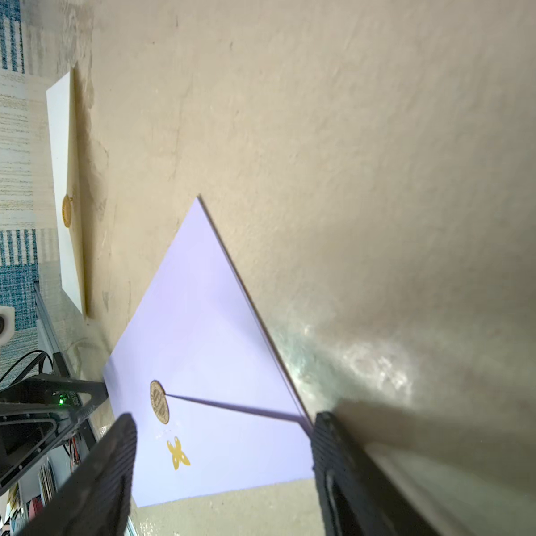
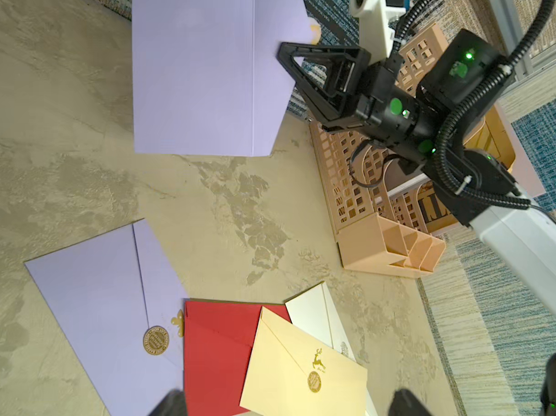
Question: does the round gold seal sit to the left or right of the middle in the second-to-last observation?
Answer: left

